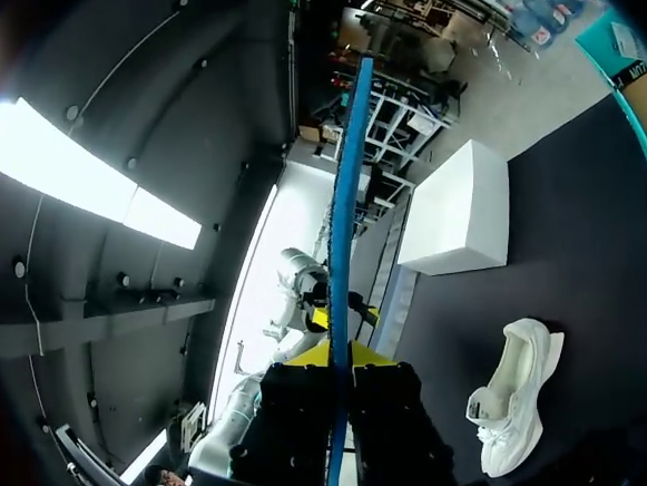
I want to know how far point (212, 203) is from the camera. In metres, please. Leave out the unit.
4.09
Which is farther from the spot the photo was taken from, point (506, 232) or point (331, 60)?
point (331, 60)
Tell me the distance from the viewpoint to point (172, 252). In metres, please. Leave out the unit.
3.18
